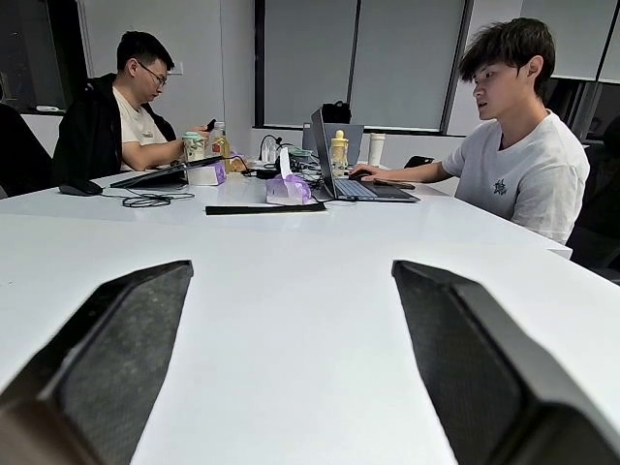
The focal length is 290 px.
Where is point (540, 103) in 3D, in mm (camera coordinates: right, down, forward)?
(612, -379, 758)

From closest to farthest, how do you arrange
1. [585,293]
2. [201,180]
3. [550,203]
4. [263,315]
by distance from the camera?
[263,315]
[585,293]
[550,203]
[201,180]

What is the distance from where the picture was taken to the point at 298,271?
388 millimetres

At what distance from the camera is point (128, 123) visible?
1086mm

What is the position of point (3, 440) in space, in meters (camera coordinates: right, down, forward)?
(-0.047, 0.030, 0.044)

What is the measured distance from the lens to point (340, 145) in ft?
3.84

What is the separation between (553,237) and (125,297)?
89.0 cm

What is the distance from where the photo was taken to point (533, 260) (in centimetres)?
46.7

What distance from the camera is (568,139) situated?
0.72m

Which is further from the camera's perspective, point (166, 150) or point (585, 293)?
point (166, 150)

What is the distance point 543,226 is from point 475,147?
1.129ft

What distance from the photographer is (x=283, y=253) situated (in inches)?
17.42

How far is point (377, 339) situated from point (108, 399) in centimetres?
23.8

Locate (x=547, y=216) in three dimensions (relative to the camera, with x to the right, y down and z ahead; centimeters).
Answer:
(57.6, -7.8, 69.3)

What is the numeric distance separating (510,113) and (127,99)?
127.6cm

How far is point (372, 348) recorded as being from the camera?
25.5 cm

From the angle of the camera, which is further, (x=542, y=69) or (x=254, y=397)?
(x=542, y=69)

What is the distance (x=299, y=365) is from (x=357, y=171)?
106.1 centimetres

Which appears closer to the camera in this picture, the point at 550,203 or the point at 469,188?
the point at 550,203

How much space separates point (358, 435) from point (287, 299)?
0.531 ft

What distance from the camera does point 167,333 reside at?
8.3 cm

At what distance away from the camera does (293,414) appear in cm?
19.3

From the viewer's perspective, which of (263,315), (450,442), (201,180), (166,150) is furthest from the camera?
(166,150)
